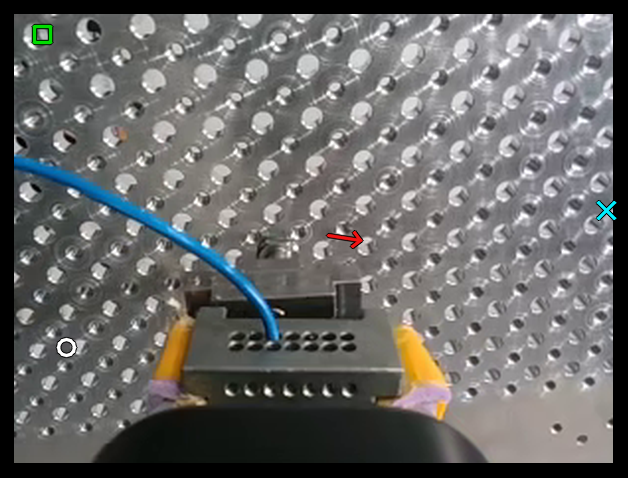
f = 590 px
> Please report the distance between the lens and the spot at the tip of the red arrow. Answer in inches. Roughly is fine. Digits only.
10
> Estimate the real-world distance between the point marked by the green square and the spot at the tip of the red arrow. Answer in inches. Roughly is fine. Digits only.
6
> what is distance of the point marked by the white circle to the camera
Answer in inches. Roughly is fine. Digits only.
11
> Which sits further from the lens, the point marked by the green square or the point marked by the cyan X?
point marked by the cyan X
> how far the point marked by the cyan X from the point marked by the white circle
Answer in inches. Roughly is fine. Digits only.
10
